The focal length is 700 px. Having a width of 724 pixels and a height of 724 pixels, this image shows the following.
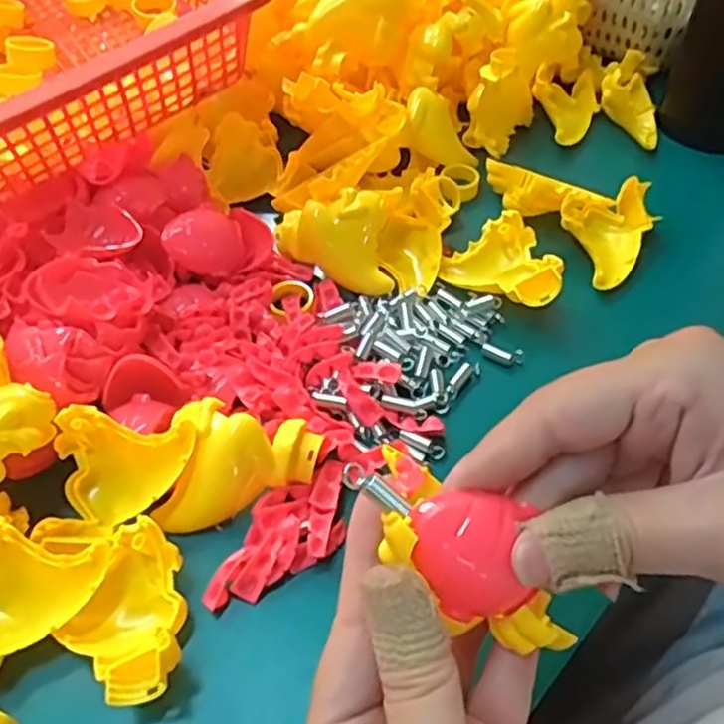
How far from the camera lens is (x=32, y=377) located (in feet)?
0.991

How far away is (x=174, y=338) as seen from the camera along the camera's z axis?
356 mm

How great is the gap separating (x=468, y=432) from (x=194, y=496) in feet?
0.434

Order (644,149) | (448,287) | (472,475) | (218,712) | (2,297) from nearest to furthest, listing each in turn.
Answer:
(472,475) < (218,712) < (2,297) < (448,287) < (644,149)

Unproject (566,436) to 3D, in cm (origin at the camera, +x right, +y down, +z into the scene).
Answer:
(5.6, 2.0, 19.3)

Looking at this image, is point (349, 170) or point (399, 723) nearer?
point (399, 723)

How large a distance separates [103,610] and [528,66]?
1.434ft

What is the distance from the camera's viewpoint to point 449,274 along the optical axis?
0.399m

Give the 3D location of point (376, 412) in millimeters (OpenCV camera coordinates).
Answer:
(7, 24, 334)

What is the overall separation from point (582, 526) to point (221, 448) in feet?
0.542

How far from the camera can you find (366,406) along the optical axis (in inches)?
13.16

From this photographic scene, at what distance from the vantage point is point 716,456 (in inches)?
7.24

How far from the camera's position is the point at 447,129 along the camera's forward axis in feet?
1.482

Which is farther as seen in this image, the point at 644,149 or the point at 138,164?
the point at 644,149

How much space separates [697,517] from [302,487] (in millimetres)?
172

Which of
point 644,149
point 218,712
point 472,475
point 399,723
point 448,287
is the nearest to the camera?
point 399,723

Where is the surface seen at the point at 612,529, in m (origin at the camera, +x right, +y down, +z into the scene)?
(0.067, 0.045, 0.187)

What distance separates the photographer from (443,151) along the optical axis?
0.453 m

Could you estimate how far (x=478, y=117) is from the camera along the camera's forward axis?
0.457 metres

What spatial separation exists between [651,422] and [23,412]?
0.778ft

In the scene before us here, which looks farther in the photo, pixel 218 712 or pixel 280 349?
pixel 280 349

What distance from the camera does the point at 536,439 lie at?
194 mm
